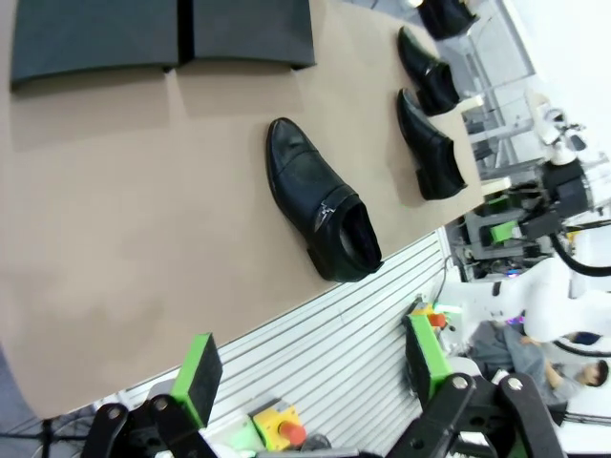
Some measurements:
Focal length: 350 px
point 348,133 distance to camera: 641 mm
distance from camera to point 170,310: 401 mm
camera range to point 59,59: 276 mm
